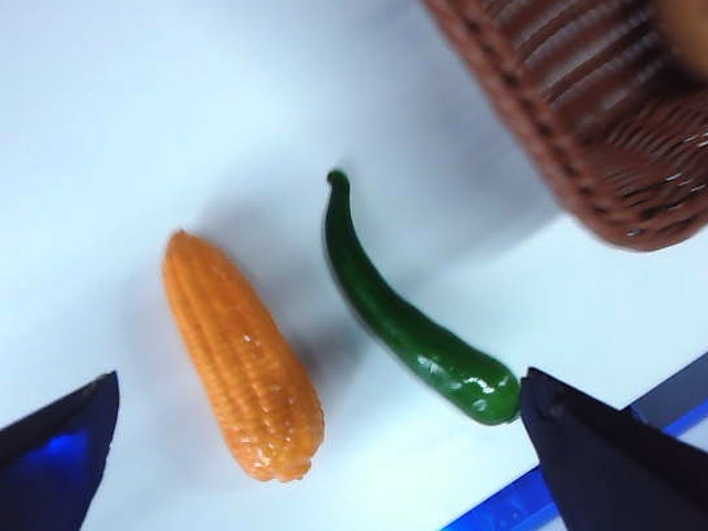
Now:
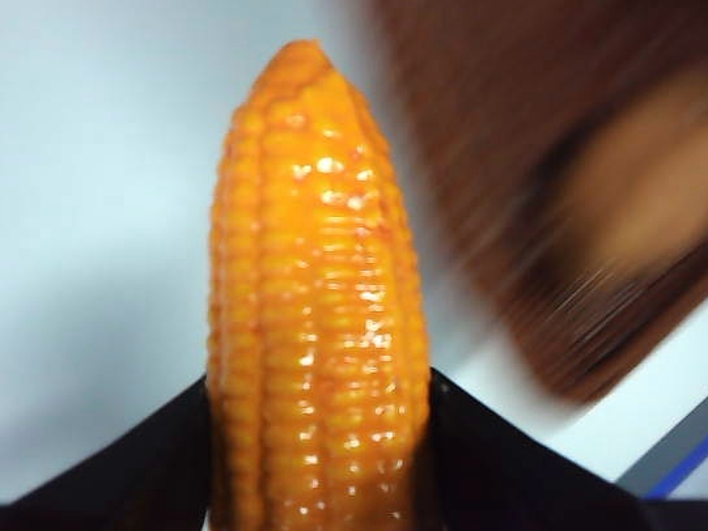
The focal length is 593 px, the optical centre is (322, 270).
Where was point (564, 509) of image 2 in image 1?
on the gripper
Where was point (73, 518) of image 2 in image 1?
on the gripper
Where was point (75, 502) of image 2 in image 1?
on the gripper
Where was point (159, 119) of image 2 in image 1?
[263, 4]
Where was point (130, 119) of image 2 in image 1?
[237, 10]
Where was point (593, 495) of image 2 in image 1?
on the gripper
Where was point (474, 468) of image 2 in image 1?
on the gripper
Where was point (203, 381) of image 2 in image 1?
on the gripper
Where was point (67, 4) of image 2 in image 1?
out of view
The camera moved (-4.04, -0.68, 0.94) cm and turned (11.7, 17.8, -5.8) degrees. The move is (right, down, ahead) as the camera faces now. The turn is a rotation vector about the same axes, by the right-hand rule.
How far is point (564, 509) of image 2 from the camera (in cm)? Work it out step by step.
Match in image 1: it moves with the camera, so can't triangulate
Depth ≈ 7.5 cm
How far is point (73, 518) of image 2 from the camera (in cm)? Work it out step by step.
Match in image 1: it moves with the camera, so can't triangulate
Depth ≈ 7.0 cm
